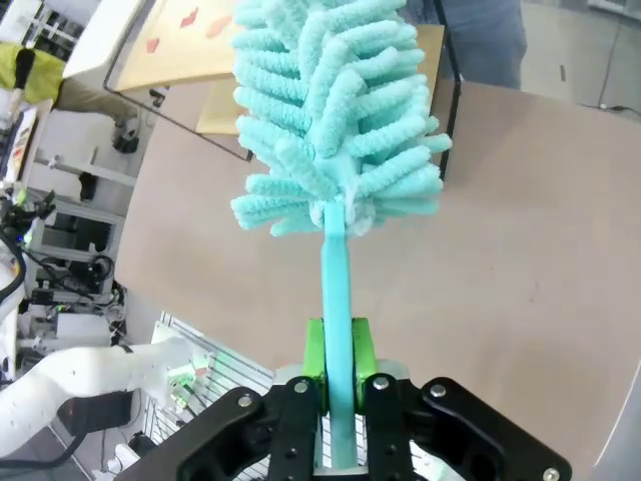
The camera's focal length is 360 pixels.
the duster at x=335, y=130 to pixel x=585, y=445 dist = 596mm
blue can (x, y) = Not visible
camera depth of pixel x=453, y=303 = 523mm
